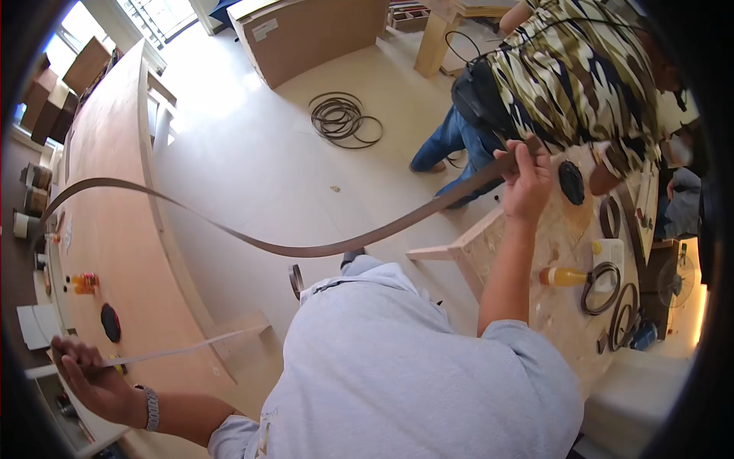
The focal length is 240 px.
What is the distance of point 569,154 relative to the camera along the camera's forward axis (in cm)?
62.9

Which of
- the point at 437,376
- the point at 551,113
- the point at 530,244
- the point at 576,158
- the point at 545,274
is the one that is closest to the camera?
the point at 437,376

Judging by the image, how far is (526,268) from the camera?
304 millimetres

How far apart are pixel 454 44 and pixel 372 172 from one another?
3.950 ft

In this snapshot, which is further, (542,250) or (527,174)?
(542,250)

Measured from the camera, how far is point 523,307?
0.315 metres

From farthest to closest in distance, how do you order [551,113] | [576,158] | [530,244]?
[576,158]
[551,113]
[530,244]

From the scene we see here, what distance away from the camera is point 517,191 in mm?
275

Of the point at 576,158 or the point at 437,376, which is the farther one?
the point at 576,158

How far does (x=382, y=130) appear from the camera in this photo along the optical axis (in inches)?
56.61

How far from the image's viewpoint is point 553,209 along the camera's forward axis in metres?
0.592

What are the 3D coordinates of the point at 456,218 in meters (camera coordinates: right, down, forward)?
(0.606, -0.082, 1.373)

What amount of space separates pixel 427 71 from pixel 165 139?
2387 millimetres

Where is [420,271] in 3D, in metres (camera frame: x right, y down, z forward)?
(0.371, 0.242, 1.369)

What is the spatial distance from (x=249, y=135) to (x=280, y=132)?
24.0 centimetres

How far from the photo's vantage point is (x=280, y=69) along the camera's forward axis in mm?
1296

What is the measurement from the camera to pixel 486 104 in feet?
1.627

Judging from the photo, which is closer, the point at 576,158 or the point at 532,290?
the point at 532,290

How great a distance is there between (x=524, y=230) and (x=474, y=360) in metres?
0.201

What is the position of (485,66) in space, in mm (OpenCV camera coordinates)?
(358, -467, 469)

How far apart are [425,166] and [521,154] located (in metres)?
1.004

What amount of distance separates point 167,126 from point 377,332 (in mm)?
2473

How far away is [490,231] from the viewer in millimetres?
576
